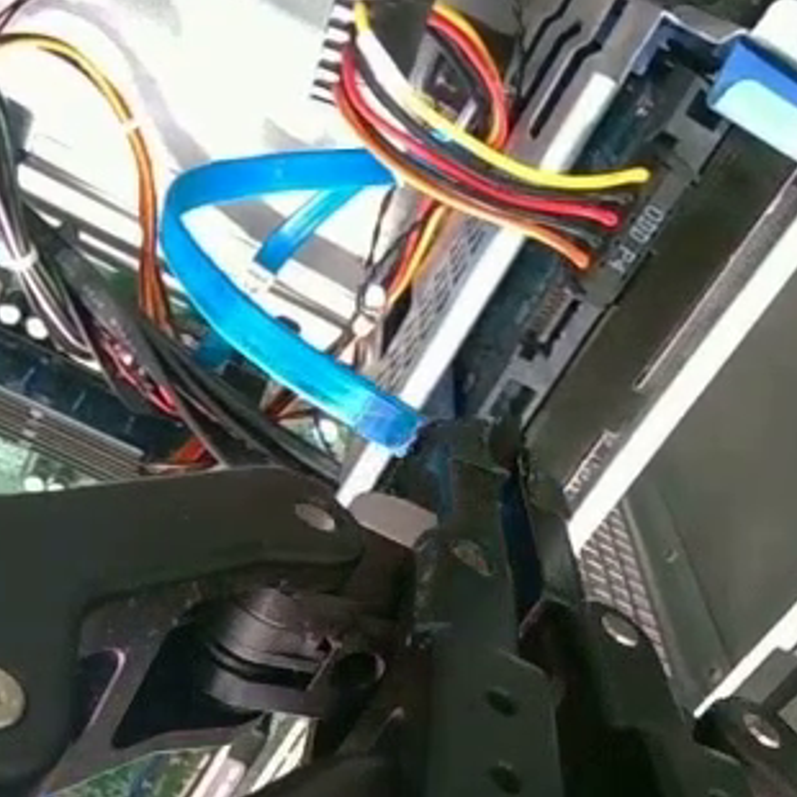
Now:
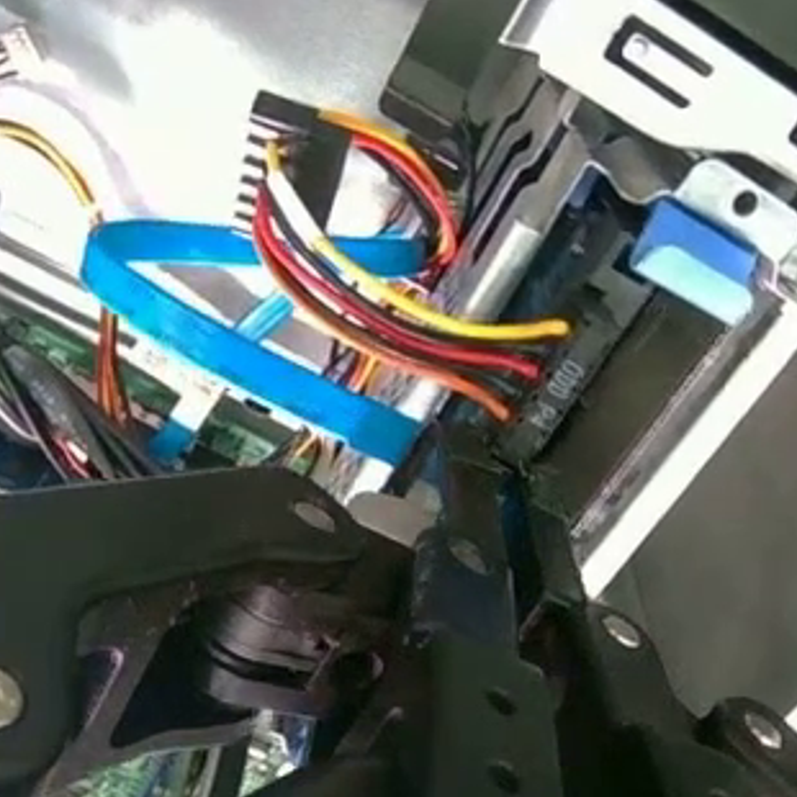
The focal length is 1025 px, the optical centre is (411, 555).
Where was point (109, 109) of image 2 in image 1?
[142, 29]
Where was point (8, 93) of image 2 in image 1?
[44, 11]
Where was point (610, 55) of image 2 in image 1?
out of view
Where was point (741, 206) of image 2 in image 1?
out of view
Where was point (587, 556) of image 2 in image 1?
[653, 405]
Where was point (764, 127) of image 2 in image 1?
out of view
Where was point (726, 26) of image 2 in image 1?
out of view
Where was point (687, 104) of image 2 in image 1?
out of view
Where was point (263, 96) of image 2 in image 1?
out of view
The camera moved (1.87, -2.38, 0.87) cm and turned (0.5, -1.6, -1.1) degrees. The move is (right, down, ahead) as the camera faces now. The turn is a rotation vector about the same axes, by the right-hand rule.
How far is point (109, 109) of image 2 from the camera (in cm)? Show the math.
In image 1: (142, 29)
Lens distortion: small
With the camera's turn undone = (142, 29) rotated by (-0.5, 1.6, 1.1) degrees = (183, 39)
Disparity in x = 183 − 109 = 74 px
Pixels from centre = 183 − 411 = -228 px
Depth = (focal length × move right − pixels from centre × move ahead) / disparity = (1025 × 1.87 − (-228) × 0.87) / 74 = (1916.75 − (-198.36)) / 74 = 2115.11 / 74 = 28.6 cm
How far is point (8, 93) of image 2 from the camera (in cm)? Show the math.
In image 1: (44, 11)
Lens distortion: too large to triangulate
Depth by eye ≈ 27.3 cm
